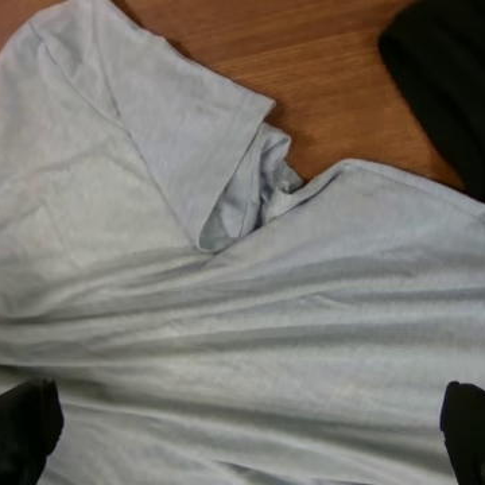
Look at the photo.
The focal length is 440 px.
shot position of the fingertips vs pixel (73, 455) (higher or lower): higher
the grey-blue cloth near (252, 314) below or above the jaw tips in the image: above
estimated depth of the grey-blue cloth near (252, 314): 30.8 cm
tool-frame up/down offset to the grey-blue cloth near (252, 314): 10.4 cm down
